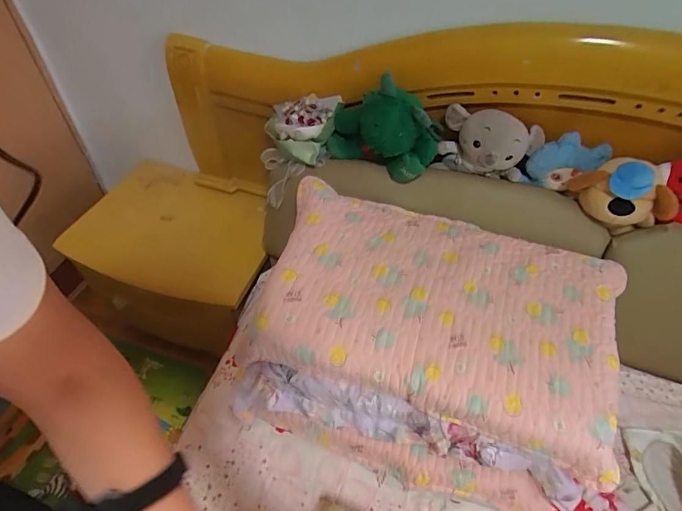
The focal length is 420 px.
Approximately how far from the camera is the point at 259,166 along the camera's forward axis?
48.98 inches

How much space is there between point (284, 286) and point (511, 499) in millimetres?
578

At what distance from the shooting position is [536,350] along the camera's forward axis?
701 mm

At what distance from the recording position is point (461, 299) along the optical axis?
755 millimetres

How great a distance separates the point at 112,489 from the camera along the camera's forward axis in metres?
0.36

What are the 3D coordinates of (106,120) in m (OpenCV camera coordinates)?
(-0.765, -0.443, 1.394)

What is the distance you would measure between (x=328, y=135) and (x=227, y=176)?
475 mm

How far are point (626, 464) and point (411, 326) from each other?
591 millimetres

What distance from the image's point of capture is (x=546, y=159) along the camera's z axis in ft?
2.84

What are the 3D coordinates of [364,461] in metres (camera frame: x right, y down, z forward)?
(0.048, 0.410, 0.824)

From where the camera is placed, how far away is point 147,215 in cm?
130.2

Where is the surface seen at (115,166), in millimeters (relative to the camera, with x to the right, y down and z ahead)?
(-795, -315, 1507)

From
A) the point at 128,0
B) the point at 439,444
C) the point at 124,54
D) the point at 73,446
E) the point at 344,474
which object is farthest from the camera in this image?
the point at 124,54

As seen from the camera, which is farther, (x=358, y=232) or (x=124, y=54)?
(x=124, y=54)

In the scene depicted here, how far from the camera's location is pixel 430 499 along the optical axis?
2.624ft

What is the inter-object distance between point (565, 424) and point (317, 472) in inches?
18.37

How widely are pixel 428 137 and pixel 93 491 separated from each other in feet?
2.61

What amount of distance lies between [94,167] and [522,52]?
144.4cm

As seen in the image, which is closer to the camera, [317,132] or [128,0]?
[317,132]

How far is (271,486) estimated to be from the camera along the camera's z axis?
80.6 cm

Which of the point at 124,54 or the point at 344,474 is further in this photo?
the point at 124,54

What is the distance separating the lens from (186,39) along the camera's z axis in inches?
41.24

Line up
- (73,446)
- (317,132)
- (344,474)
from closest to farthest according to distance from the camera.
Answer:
(73,446) → (344,474) → (317,132)
